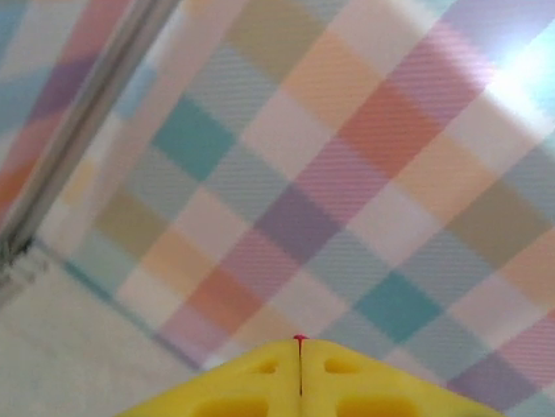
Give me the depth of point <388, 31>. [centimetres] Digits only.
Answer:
54.3
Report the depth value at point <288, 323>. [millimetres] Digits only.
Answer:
751
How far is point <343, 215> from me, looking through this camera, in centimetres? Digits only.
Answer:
65.5
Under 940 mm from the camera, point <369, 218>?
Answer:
yes
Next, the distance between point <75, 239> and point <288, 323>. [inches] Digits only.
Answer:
13.3
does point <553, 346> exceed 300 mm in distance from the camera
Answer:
yes
